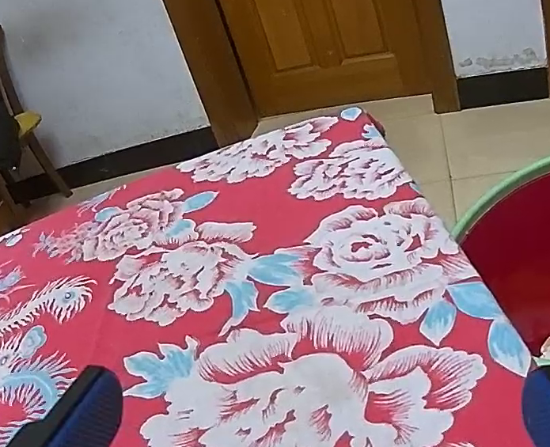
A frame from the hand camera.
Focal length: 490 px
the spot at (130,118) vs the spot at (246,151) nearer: spot at (246,151)
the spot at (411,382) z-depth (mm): 225
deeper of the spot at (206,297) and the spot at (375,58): spot at (375,58)
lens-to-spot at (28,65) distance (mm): 1976
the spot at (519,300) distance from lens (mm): 435
